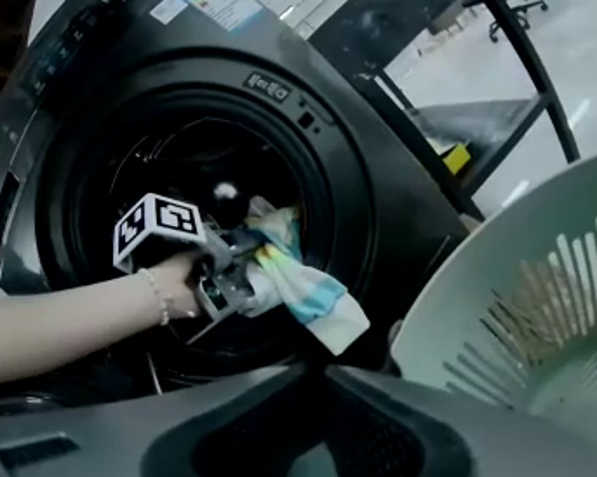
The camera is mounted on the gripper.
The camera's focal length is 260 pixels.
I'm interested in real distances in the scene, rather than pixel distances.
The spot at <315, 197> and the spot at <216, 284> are 0.18 meters apart.
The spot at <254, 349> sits 0.41 meters from the camera.
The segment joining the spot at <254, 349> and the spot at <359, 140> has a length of 0.36 meters.
